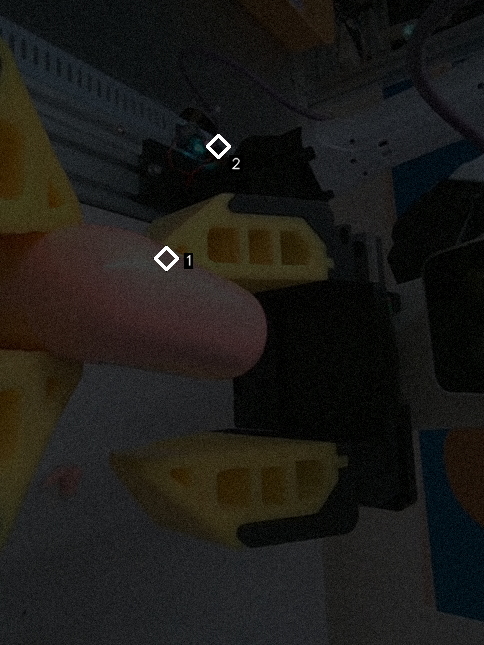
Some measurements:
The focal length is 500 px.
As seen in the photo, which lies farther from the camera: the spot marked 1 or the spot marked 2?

spot marked 2

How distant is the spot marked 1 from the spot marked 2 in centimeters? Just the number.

53.7

